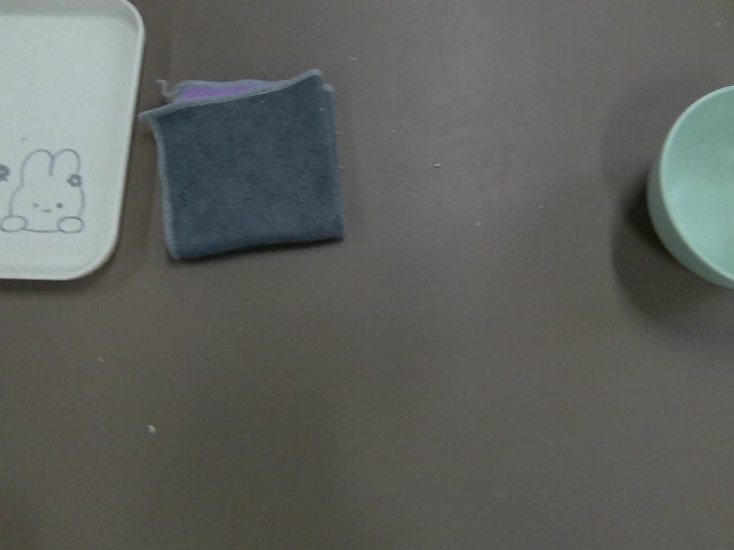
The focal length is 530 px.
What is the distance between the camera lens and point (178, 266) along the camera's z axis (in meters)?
0.367

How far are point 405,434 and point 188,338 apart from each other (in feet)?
0.517

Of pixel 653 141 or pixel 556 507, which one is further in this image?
pixel 653 141

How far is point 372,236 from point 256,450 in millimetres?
161

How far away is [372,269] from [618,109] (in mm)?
217

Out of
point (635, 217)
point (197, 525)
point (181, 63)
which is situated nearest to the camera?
point (197, 525)

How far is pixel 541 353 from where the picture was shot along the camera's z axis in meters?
0.353

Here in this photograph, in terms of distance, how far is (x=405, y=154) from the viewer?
383 millimetres

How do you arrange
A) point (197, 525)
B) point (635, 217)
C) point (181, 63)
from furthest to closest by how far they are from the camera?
1. point (181, 63)
2. point (635, 217)
3. point (197, 525)

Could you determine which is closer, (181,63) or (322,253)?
(322,253)

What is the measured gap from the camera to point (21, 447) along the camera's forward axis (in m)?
0.343

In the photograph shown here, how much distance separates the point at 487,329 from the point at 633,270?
109 millimetres

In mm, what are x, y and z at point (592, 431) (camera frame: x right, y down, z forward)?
(145, 102, 342)

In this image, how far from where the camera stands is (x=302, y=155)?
1.217 feet

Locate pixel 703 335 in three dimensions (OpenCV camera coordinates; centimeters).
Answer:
(22.4, 4.2, 35.4)

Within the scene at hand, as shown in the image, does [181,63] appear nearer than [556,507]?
No

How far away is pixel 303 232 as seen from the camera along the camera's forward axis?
359 mm

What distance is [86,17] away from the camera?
0.406 meters

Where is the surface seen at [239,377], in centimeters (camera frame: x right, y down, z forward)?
(-8.6, 6.9, 35.1)

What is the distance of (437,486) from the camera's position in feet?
1.103

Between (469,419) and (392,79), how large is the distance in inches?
9.82

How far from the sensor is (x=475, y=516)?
1.090 feet

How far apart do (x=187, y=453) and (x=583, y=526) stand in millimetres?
254
